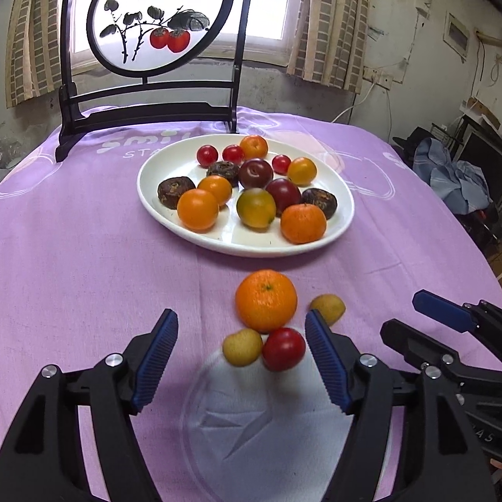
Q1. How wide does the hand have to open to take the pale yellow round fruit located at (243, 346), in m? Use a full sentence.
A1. The pale yellow round fruit located at (243, 346) has a width of 0.028 metres.

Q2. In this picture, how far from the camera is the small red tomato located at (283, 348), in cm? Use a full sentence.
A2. Along the camera's viewing axis, the small red tomato located at (283, 348) is 14.3 centimetres out.

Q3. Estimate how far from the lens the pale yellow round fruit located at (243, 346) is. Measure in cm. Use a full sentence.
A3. The camera is separated from the pale yellow round fruit located at (243, 346) by 14.7 centimetres.

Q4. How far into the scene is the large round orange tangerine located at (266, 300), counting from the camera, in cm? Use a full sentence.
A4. Looking through the camera, the large round orange tangerine located at (266, 300) is about 15.5 centimetres away.

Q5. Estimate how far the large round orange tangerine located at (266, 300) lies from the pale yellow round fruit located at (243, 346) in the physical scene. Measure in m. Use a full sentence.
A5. In the real scene, the pale yellow round fruit located at (243, 346) and the large round orange tangerine located at (266, 300) are separated by 0.034 metres, point to point.

